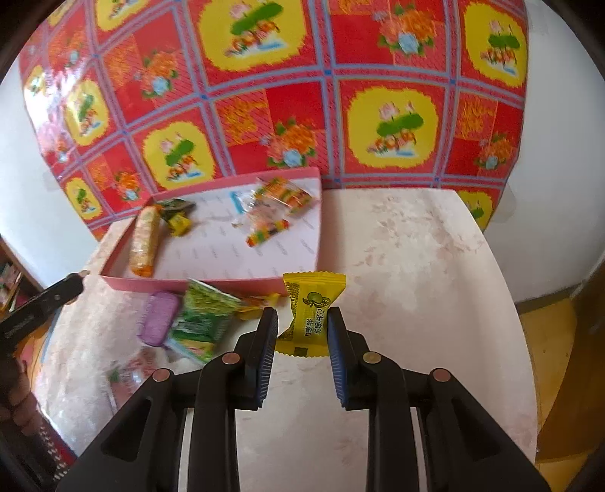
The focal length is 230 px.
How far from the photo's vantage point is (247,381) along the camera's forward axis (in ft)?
0.228

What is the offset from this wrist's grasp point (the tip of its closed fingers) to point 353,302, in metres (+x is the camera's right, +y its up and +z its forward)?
(0.041, -0.004, 0.060)

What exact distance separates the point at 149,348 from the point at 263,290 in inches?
4.66

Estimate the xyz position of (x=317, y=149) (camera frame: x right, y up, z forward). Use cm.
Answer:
(1.7, 13.1, 27.0)

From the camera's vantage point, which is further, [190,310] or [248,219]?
[248,219]

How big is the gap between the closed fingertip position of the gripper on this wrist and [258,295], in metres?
0.078

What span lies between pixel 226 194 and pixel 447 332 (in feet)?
1.045

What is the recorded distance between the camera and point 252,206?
10.46 inches

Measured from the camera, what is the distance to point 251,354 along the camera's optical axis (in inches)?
3.17

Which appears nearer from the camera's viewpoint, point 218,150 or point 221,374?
point 221,374

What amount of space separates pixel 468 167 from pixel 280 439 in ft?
1.248

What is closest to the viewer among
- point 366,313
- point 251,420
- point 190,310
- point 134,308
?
point 251,420

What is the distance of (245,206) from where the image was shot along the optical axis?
0.896 ft

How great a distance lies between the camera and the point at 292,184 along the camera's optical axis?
27.5cm

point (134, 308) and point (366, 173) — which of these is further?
point (366, 173)

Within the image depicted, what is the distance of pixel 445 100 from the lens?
190 mm

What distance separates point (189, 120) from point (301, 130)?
14.7cm

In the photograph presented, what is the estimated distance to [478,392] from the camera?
0.112m

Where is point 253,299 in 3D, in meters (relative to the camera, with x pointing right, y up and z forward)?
(-0.042, -0.038, 0.188)

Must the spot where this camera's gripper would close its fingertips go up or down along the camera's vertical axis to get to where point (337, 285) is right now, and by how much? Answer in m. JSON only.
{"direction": "up", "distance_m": 0.020}

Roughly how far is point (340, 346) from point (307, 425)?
0.308 ft

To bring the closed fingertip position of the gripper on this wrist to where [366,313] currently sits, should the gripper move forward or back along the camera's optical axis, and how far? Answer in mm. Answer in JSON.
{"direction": "forward", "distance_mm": 51}

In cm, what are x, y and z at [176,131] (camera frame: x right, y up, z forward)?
(-17.1, 16.4, 24.6)

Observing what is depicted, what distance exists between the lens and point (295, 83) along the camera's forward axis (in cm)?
20.5

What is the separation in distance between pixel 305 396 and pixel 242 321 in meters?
0.084

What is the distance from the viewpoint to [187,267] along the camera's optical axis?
0.241 meters

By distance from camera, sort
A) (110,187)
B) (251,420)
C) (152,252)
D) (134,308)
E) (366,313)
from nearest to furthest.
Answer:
(251,420)
(366,313)
(134,308)
(152,252)
(110,187)
